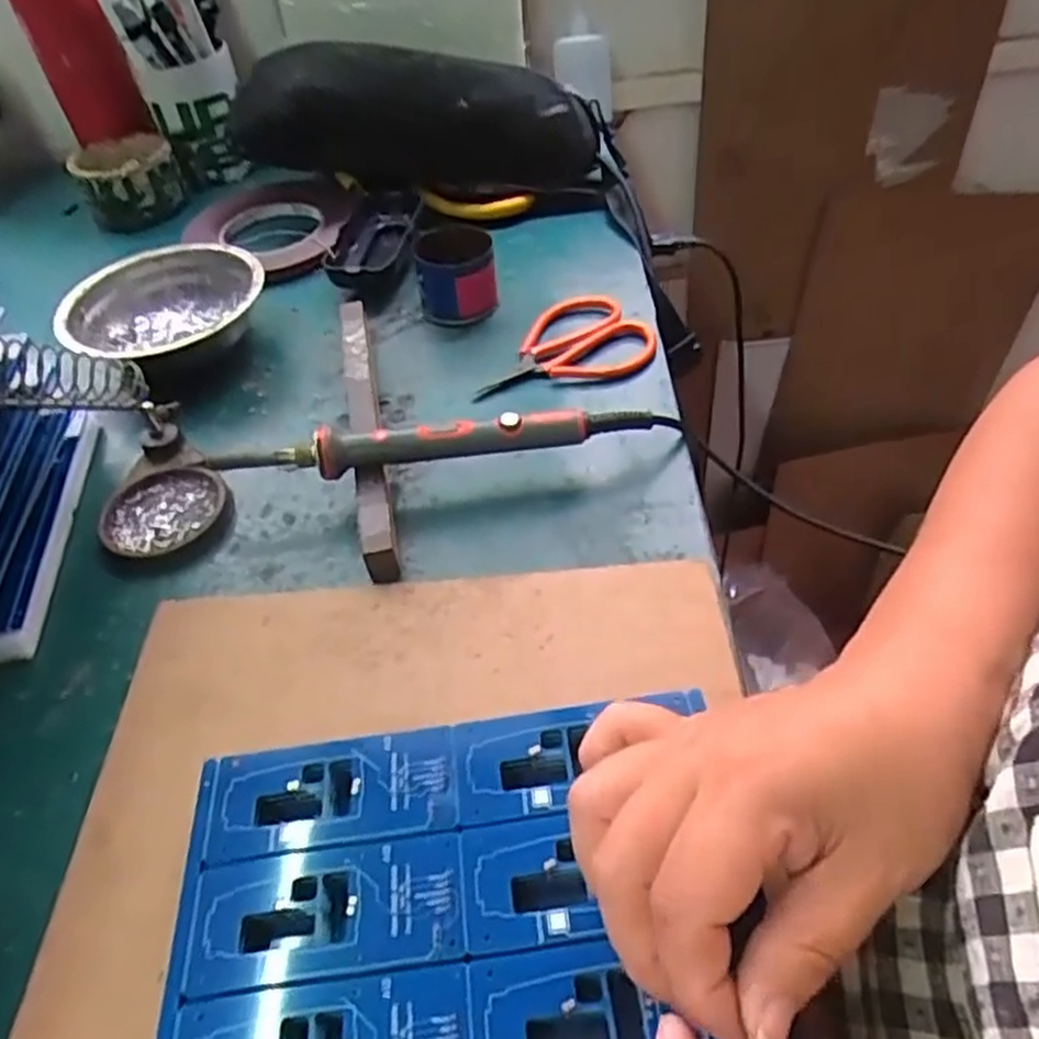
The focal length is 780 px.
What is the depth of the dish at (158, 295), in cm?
51.3
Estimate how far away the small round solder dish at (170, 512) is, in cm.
41.5
